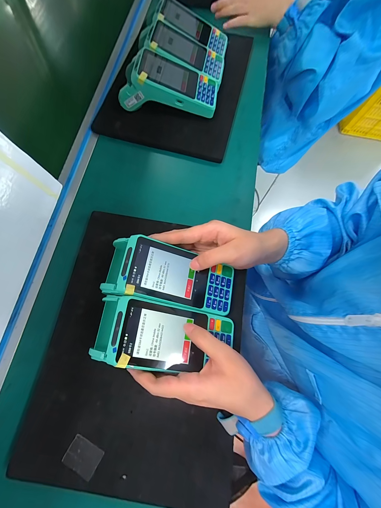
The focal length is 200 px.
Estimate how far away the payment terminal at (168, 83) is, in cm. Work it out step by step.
Opposite edges: (125, 76), (216, 103)
Real size ≈ 17.1 cm
Size in pixels = √((216 - 125)² + (103 - 76)²) = 95 px
Depth = focal length × real size / size in pixels = 200 × 17.1 / 95 = 36.0 cm
